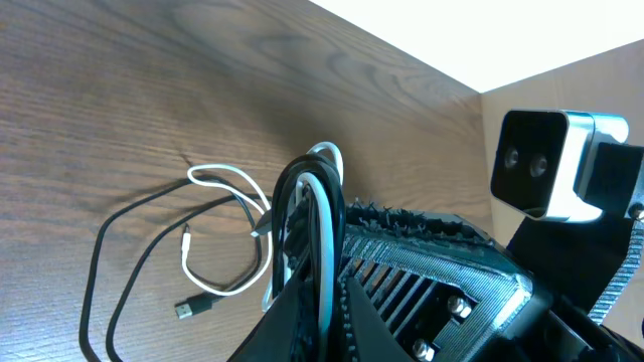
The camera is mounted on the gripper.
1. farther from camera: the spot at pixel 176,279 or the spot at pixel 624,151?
spot at pixel 176,279
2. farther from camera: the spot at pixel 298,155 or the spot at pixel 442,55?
spot at pixel 442,55
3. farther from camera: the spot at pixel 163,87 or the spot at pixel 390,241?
spot at pixel 163,87
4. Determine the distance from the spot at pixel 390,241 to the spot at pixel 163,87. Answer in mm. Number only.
322
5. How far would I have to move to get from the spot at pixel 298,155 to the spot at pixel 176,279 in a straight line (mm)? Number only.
214
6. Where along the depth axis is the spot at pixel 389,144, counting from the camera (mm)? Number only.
592
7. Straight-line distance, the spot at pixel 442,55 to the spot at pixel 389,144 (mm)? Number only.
262
